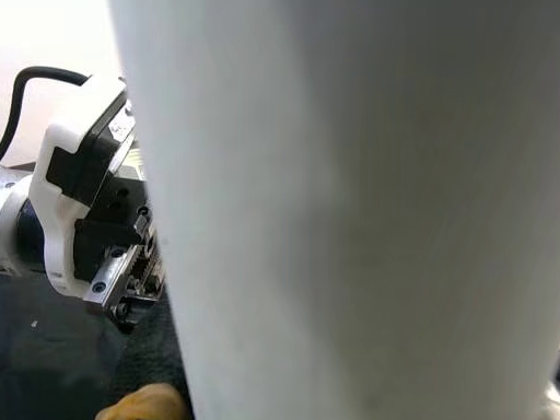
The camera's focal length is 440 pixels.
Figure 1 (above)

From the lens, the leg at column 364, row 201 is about 1.8 in away.
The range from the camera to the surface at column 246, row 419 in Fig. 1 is 2.5 in.
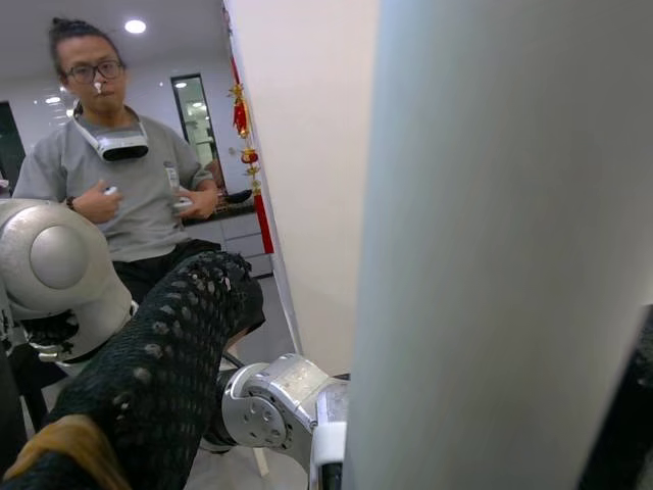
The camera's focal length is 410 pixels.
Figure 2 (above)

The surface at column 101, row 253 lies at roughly 10.3 in from the camera.
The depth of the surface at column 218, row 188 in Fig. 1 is 1.9 in.
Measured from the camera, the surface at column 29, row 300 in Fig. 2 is 9.1 in away.
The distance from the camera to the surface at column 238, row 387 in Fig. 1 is 2.4 in.
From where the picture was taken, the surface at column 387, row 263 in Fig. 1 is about 1.9 in away.
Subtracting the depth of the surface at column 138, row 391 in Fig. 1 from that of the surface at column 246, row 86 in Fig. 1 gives -0.9 in.
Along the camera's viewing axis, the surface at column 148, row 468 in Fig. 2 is 2.5 in out.
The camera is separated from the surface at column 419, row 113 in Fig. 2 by 1.3 in.
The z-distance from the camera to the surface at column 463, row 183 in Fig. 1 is 1.7 in.
